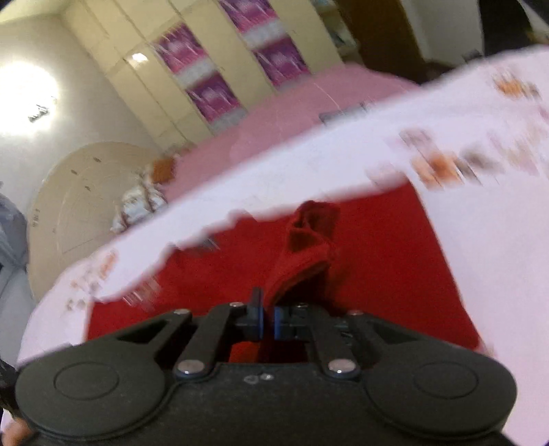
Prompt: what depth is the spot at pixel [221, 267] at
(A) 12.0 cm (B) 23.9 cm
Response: B

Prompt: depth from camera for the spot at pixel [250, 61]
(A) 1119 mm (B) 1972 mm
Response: B

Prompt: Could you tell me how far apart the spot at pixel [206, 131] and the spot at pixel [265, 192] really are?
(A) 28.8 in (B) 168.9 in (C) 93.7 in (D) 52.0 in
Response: C

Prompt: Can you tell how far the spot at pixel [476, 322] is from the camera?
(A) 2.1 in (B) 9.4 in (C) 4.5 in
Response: C

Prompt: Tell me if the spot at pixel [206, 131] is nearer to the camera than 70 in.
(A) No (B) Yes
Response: A

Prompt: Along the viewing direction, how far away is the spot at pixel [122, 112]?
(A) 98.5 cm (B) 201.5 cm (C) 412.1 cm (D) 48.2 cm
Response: B

